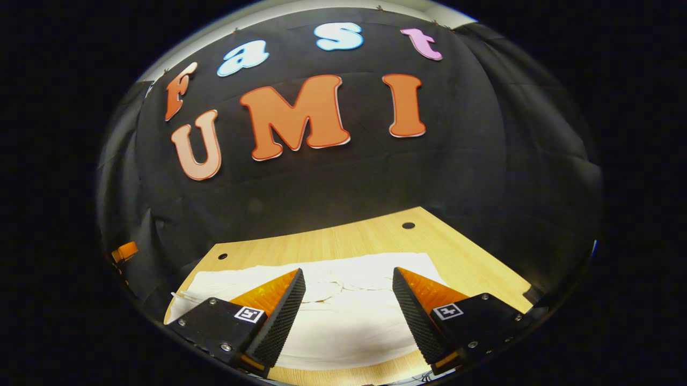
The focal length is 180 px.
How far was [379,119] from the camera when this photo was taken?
1.840ft

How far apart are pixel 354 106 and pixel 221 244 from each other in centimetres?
95.6

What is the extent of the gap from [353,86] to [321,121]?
0.619 ft

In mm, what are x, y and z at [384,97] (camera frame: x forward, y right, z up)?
(517, 144, 414)

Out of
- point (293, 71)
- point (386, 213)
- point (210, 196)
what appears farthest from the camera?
point (386, 213)

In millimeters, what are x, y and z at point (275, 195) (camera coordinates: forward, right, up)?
(638, -271, 6)

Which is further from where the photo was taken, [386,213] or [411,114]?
[386,213]

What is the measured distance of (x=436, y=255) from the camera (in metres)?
0.46

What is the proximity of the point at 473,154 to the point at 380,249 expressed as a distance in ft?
2.22

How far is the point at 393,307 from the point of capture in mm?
298

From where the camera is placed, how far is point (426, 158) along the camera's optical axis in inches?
27.19

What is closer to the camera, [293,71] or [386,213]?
[293,71]

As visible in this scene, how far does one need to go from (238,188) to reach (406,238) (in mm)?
682

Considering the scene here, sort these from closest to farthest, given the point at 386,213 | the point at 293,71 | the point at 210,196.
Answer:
the point at 293,71
the point at 210,196
the point at 386,213

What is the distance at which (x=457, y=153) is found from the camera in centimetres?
69.1

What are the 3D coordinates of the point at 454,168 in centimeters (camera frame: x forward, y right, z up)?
(72.4, 55.1, 16.3)

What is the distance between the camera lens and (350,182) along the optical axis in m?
0.68

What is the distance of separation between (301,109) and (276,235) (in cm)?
60.4

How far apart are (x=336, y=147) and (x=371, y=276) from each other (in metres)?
0.49

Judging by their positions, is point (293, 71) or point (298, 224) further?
point (298, 224)

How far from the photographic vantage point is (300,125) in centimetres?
51.6

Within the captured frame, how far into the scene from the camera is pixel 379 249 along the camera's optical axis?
1.855 ft

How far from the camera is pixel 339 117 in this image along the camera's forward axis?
0.53 meters
